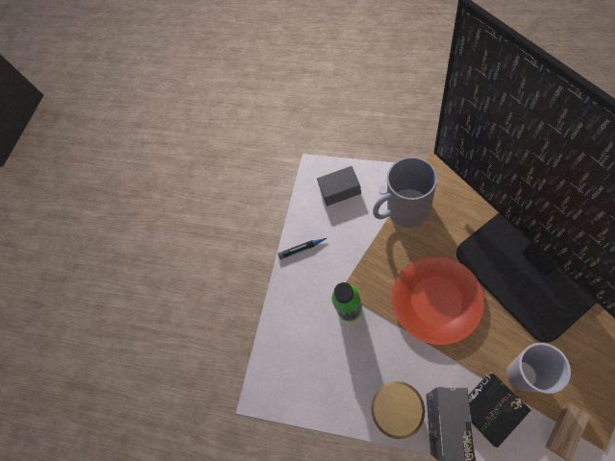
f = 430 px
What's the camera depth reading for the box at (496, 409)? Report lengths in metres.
0.623 metres
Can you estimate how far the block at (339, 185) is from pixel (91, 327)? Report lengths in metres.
1.160 metres
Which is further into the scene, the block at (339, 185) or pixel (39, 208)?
pixel (39, 208)
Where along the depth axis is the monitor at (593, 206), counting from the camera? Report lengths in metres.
0.491 metres
